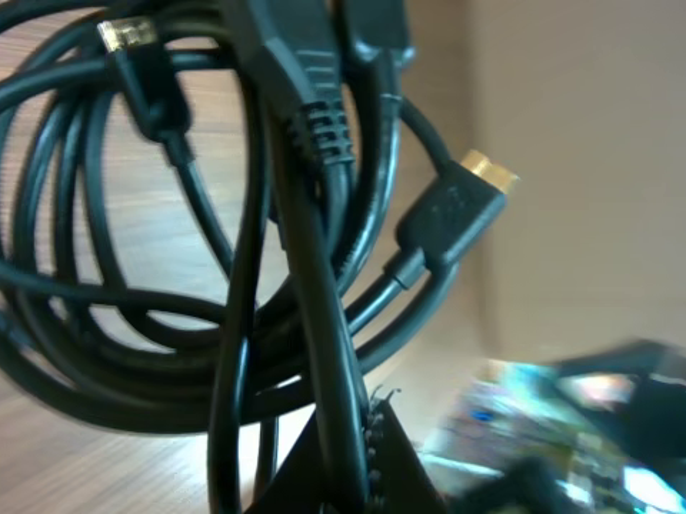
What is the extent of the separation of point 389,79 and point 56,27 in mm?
246

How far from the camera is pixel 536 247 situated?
0.82 meters

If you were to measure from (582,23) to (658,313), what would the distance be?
0.47 metres

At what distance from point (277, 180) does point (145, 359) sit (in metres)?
0.06

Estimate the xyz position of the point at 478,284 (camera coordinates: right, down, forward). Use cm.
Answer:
(24.2, 5.0, 82.1)

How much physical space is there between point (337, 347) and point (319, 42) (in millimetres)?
55

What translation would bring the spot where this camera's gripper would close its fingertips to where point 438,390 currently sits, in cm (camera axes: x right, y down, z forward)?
(14.0, 16.6, 59.2)

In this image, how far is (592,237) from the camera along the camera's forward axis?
759mm

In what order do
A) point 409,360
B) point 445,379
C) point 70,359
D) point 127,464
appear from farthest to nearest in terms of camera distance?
1. point 445,379
2. point 409,360
3. point 127,464
4. point 70,359

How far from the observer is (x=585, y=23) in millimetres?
688

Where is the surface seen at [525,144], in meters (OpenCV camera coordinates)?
(0.314, -0.193, 0.786)

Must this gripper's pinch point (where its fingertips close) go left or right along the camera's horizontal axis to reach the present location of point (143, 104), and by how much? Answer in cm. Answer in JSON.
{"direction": "left", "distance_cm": 4.9}

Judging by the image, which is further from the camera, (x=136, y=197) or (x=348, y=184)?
(x=136, y=197)

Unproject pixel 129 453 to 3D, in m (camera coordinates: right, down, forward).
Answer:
(-0.135, 0.124, 0.295)

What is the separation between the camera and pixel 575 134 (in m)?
0.74

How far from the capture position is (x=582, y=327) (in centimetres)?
80.3

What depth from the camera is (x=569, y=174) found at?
0.76 metres

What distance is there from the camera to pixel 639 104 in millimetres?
674

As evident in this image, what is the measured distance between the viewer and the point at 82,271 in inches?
10.67

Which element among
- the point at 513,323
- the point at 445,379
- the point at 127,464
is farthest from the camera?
the point at 513,323

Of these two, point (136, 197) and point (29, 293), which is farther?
point (136, 197)

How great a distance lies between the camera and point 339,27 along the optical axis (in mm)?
92

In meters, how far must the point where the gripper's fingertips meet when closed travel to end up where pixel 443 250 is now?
0.04

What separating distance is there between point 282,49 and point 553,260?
82.2 centimetres

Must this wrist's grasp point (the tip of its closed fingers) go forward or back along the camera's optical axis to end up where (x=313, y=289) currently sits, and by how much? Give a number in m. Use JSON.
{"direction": "back", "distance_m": 0.022}

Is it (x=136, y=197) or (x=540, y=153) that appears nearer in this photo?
(x=136, y=197)

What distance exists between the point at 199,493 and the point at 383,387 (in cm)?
26.4
